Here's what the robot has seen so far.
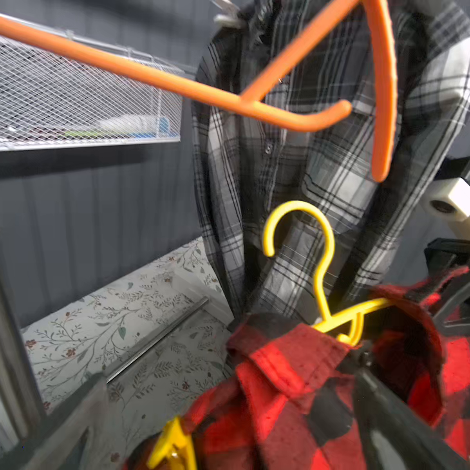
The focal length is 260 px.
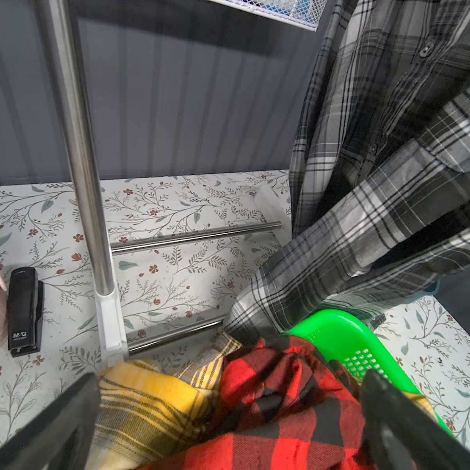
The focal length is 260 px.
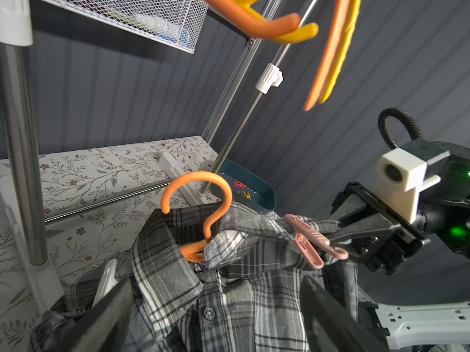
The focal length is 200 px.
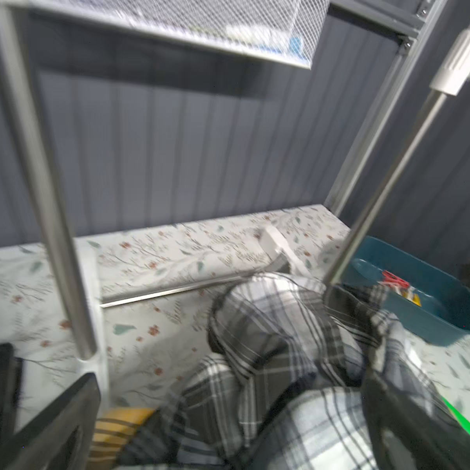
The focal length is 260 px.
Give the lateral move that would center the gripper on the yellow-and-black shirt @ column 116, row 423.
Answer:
9.6 cm to the left
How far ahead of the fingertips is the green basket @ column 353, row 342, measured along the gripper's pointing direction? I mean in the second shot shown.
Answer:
21.4 cm
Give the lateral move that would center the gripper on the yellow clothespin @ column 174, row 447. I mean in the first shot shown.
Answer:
3.2 cm to the left
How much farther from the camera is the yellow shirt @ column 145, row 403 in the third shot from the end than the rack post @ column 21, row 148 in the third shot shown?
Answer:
5.8 cm
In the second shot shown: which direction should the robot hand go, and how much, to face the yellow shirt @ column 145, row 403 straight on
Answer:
7.6 cm to the left, 14.9 cm down
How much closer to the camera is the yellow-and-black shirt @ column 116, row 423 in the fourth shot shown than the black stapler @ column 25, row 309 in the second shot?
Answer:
10.6 cm
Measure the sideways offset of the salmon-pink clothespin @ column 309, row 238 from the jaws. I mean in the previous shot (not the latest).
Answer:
9.4 cm to the right
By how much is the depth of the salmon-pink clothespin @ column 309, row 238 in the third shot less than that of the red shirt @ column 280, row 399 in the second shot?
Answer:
4.2 cm
